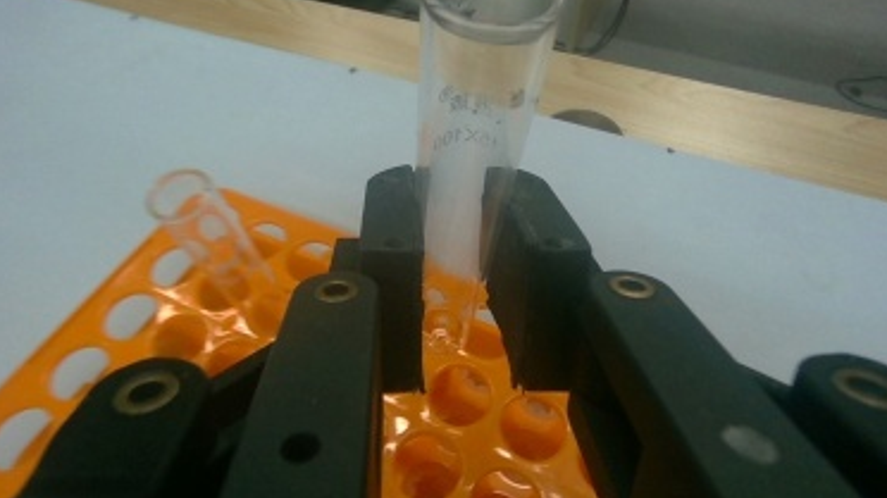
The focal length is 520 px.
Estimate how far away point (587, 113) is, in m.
0.340
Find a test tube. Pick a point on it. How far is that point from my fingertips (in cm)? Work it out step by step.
Where the fingertips would meet: at (455, 246), depth ≈ 11.2 cm
Test tube: at (199, 220), depth ≈ 11.9 cm
Forward = object depth - fingertip depth = 11.9 - 11.2 = 0.7 cm
Right of the fingertips ≈ -5.8 cm
Down from the fingertips ≈ -0.6 cm
Total distance = sqrt(forward^2 + right^2 + down^2) = sqrt(0.7^2 + (-5.8)^2 + (-0.6)^2) = 5.9 cm
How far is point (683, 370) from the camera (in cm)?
5.8
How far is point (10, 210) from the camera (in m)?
0.278
